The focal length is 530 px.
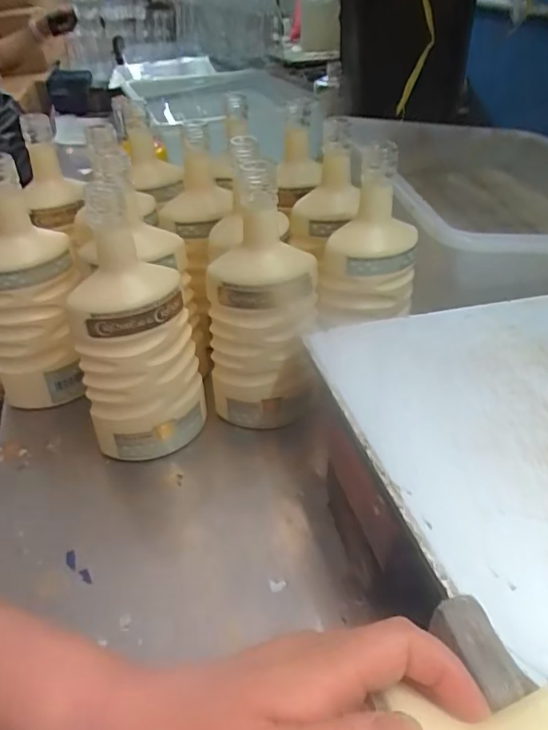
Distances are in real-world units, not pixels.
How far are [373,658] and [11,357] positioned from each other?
0.462 m

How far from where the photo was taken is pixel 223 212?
1.795ft

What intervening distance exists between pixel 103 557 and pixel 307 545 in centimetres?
17.1

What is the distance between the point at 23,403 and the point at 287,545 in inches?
12.68

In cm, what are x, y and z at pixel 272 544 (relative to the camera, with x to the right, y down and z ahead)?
(-0.2, 15.2, 45.3)

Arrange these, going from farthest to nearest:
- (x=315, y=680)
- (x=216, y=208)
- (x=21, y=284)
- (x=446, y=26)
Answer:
(x=446, y=26) > (x=216, y=208) > (x=21, y=284) > (x=315, y=680)

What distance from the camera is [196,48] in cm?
119.2

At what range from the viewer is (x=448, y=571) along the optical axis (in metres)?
0.296

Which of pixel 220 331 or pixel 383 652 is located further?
pixel 220 331

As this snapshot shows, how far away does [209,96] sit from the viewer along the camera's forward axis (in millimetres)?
1107

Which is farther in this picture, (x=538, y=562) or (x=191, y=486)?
(x=191, y=486)

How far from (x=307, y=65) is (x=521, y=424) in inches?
42.65

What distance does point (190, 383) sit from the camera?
0.517 metres

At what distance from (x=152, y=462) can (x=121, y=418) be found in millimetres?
62

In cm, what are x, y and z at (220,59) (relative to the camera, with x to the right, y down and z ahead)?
(-12.3, -69.5, 121.7)

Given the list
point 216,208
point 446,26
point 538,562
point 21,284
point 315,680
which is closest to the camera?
point 315,680

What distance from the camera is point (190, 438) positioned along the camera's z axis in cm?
54.4

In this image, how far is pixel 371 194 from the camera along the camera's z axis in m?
0.502

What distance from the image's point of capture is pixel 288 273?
0.484 m

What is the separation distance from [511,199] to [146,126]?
1.769 ft

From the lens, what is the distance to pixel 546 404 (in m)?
0.409

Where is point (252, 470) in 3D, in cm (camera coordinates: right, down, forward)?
(-2.1, 10.3, 51.8)

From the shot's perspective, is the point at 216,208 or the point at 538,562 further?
the point at 216,208
